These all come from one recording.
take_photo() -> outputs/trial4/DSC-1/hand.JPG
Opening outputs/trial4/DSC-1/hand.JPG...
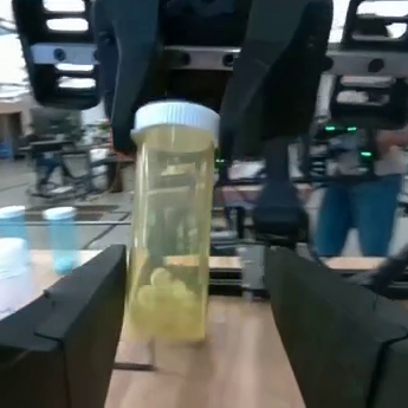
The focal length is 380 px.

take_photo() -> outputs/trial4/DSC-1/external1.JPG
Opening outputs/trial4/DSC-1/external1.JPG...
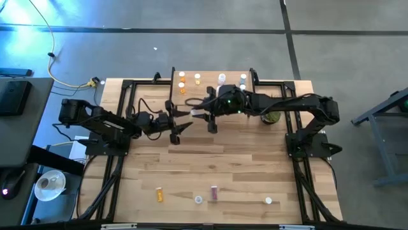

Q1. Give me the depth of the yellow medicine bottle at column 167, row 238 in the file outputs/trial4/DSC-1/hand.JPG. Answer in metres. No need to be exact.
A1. approx. 0.10 m

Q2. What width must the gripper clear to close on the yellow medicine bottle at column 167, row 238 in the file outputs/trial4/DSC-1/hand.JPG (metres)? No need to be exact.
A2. approx. 0.02 m

